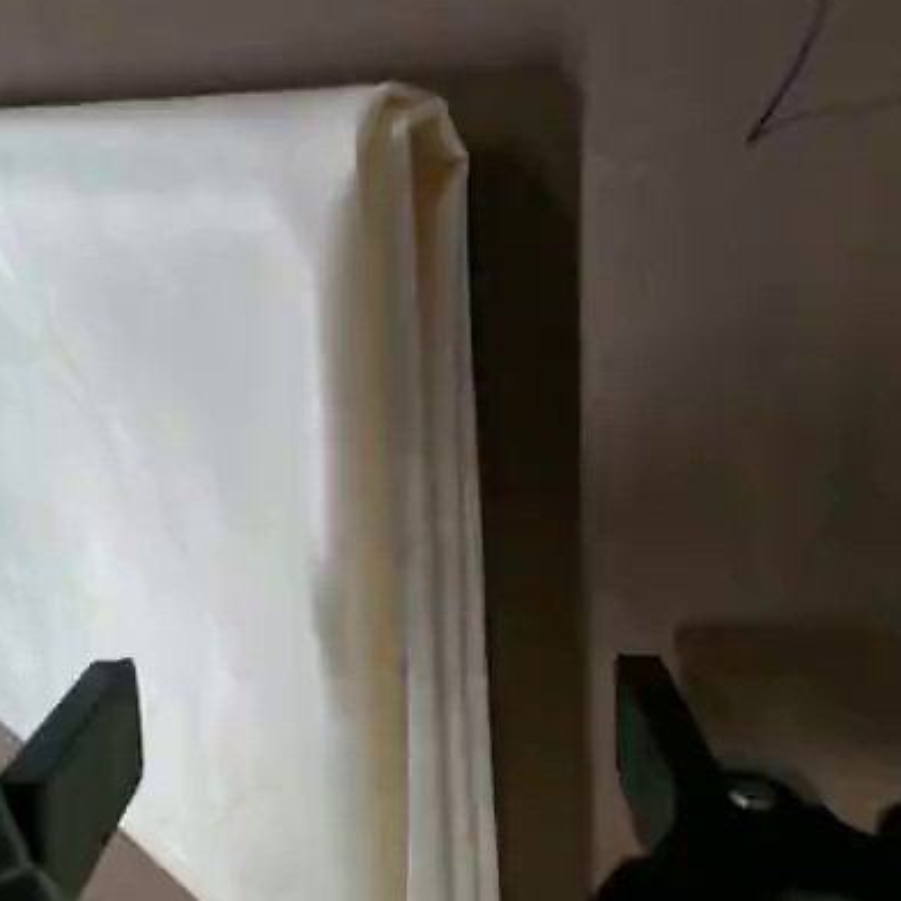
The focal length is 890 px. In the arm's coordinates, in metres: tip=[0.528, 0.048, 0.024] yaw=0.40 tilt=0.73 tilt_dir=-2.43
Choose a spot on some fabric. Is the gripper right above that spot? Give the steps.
Fabric: at (99, 378)
Going straight down, the gripper lands at: (384, 669)
Error right in the picture ~ -0.090 m
Error up in the picture ~ 0.034 m
Picture right, in the arm's axes = (cos(yaw), sin(yaw)) = (cos(0.40), sin(0.40)) = (0.921, 0.389)
Picture up, in the arm's axes = (-sin(yaw), cos(yaw)) = (-0.389, 0.921)
Move = error right * picture right + error up * picture up = -0.090 * (0.921, 0.389) + 0.034 * (-0.389, 0.921) = (-0.096, -0.004) m
New position = tip + move = (0.528, 0.048) + (-0.096, -0.004) = (0.432, 0.044) m
Length of the move = sqrt((-0.096)**2 + (-0.004)**2) = 0.096 m
Lined up (within 0.02 m)? 0.096 >= 0.02, so no
